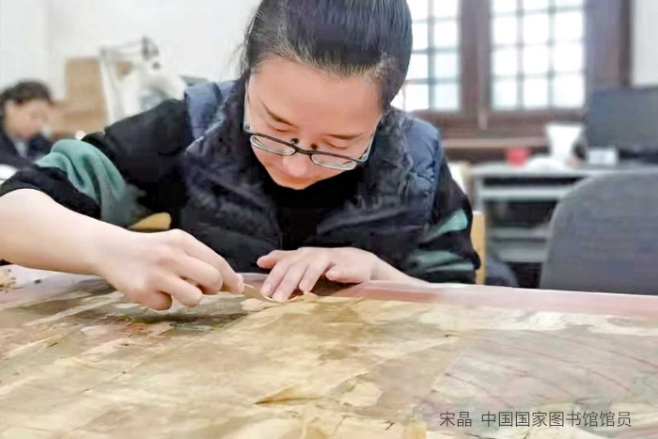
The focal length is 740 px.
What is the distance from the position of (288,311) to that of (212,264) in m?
0.09

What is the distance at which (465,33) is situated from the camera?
155 inches

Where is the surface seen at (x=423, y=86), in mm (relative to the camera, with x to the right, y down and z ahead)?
(526, -739, 4105)

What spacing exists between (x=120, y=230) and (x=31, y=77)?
3.50 meters

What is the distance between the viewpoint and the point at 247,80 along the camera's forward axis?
0.97 m

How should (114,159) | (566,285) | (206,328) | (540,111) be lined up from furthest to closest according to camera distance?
(540,111)
(566,285)
(114,159)
(206,328)

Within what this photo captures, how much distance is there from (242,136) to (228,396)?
0.66m

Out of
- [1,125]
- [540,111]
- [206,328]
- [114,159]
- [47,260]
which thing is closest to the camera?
[206,328]

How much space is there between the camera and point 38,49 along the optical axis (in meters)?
4.02

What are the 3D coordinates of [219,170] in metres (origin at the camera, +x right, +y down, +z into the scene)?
(-0.17, -0.07, 1.12)

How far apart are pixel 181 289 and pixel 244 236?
17.9 inches

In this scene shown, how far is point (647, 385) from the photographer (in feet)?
1.63

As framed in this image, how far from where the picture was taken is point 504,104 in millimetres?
3959

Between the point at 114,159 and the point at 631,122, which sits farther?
the point at 631,122

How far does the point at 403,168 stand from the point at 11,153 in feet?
5.22

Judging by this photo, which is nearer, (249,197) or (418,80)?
(249,197)

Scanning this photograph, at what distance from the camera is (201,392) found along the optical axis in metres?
0.48

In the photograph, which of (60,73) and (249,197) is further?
(60,73)

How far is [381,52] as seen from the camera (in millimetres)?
887

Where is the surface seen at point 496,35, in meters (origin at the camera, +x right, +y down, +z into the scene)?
(0.89, -0.98, 3.90)

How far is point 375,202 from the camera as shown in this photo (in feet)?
3.75

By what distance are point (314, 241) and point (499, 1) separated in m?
3.12

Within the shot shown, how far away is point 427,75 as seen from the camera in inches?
161
